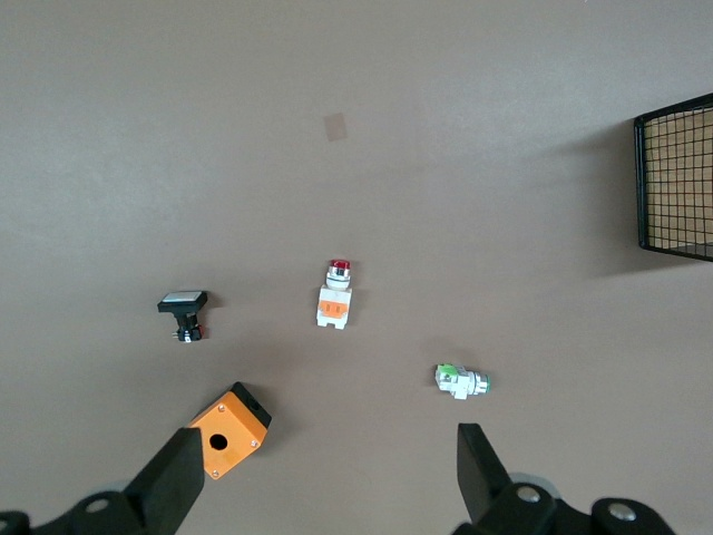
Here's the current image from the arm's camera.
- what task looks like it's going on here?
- it looks like a gripper is picking up small parts, maybe to put them in the basket.
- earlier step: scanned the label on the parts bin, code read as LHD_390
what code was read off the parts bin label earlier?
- the code read was LHD_390.
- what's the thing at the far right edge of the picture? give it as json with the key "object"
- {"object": "black wire mesh basket"}
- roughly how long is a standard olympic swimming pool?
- 50 metres
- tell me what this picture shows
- a few small switch-like parts and an orange and black block lie on a plain grey surface, with dark gripper fingers at the bottom and part of a wire basket on the right.
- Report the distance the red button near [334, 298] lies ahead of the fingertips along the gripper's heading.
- about 35.7 cm
